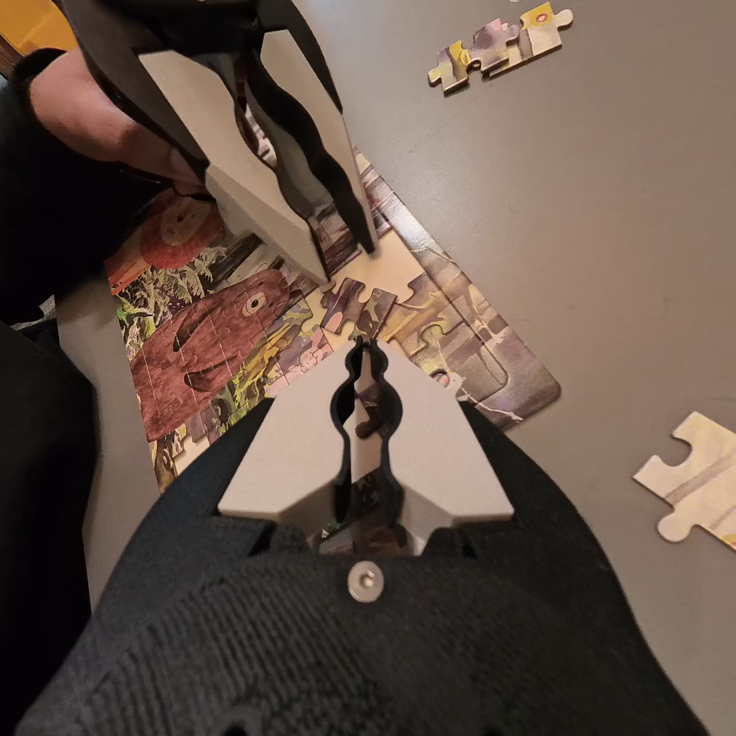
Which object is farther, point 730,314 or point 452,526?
point 730,314

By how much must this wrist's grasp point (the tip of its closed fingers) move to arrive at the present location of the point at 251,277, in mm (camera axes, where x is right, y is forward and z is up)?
(-76, 48, 44)

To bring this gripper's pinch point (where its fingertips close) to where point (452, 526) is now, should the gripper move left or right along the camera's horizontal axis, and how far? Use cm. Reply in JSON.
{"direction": "right", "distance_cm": 1.7}

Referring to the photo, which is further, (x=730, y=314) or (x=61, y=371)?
(x=61, y=371)

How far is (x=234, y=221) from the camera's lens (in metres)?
0.163

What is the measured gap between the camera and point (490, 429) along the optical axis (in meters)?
0.085

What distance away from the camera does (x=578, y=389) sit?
0.123 metres

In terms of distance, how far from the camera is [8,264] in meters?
0.239

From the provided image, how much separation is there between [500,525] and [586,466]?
78mm

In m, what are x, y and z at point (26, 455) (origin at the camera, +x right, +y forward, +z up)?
(-0.208, 0.189, -0.054)

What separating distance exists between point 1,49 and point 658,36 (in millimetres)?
1820

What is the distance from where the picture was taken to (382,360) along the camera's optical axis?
0.387 ft

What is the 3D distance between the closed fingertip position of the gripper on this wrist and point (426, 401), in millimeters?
66

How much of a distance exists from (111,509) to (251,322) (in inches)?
6.13

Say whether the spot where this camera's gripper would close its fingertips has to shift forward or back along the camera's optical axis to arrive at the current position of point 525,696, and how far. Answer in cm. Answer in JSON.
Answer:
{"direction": "back", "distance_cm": 11.3}

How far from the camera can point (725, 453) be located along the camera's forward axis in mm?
103

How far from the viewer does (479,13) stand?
17.9 cm

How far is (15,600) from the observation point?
17.4 centimetres

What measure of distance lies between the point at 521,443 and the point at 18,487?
0.277 metres

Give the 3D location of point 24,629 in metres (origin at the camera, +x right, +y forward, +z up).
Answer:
(-0.198, 0.178, -0.150)

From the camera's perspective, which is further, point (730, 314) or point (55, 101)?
point (55, 101)

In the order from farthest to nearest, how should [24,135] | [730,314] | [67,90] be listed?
1. [24,135]
2. [67,90]
3. [730,314]

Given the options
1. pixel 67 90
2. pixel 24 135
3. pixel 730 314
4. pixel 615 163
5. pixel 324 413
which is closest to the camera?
pixel 324 413

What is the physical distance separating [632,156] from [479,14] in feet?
0.432

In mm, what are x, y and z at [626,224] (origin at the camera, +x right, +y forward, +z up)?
(108, 129, 60)

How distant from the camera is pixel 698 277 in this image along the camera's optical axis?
11.6cm

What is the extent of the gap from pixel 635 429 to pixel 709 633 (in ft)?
0.207
